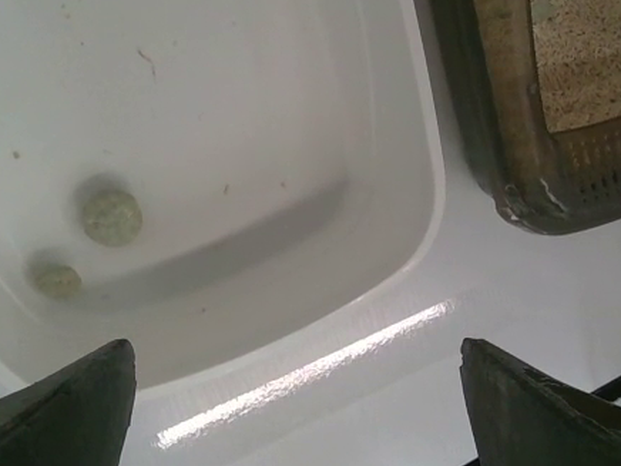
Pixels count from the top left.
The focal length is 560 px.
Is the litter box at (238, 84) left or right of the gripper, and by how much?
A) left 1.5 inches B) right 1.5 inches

A)

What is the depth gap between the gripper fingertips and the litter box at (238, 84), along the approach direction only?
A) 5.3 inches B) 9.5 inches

B)

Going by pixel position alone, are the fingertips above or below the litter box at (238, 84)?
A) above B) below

B)

